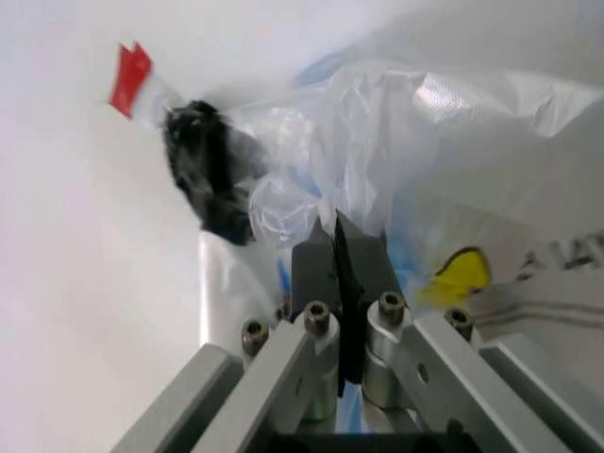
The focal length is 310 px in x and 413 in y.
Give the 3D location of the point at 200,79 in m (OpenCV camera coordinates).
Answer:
(-0.094, -0.106, 0.290)

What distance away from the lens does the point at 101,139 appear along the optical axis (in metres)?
0.332

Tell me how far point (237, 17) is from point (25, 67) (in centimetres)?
24.2

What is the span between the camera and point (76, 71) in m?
0.311

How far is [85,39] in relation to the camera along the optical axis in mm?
299

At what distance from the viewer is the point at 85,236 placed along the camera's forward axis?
1.250ft

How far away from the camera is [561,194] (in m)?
0.221

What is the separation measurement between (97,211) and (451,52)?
0.394m

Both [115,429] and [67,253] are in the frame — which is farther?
[115,429]

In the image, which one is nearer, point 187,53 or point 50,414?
point 187,53

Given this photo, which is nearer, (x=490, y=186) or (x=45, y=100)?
(x=490, y=186)

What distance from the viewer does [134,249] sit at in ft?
1.223

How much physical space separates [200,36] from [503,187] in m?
0.269

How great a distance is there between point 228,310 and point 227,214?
2.89 inches

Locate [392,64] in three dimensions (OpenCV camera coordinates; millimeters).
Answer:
(74, -98, 244)

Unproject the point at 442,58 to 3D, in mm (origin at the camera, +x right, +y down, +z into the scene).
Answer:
(115, -103, 247)

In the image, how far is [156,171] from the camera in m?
0.332

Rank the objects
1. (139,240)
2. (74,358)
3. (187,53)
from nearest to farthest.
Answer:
(187,53) < (139,240) < (74,358)

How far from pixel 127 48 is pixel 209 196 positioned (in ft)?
0.450

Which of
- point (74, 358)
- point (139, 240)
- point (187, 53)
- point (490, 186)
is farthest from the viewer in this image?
point (74, 358)

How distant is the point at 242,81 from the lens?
0.929 ft

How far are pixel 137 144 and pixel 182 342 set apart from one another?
7.84 inches

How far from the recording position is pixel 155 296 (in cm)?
39.1
